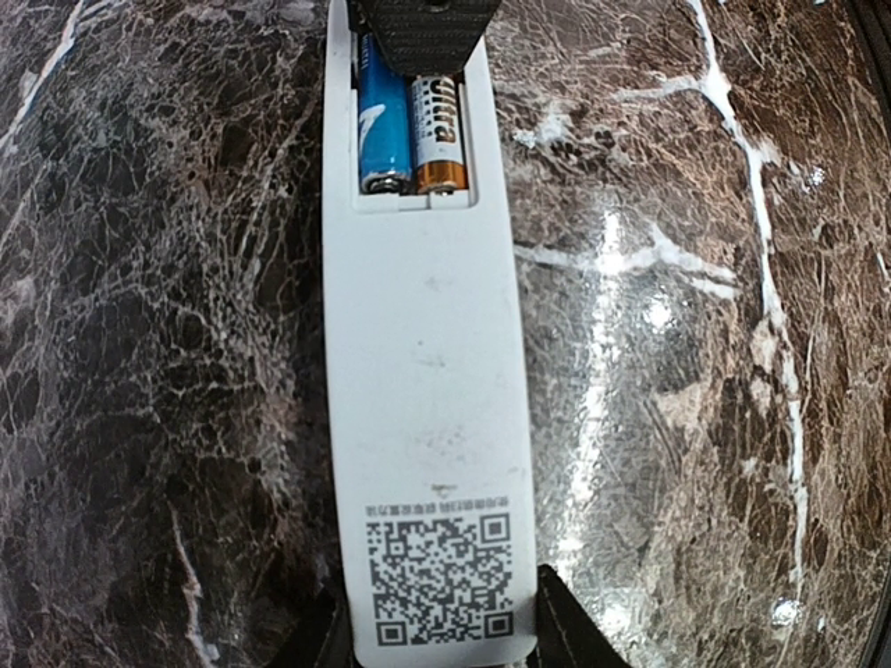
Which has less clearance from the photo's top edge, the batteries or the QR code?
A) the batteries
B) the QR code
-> A) the batteries
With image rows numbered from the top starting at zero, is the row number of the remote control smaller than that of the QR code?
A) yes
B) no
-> A) yes
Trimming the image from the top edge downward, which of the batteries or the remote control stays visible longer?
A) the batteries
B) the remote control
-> B) the remote control
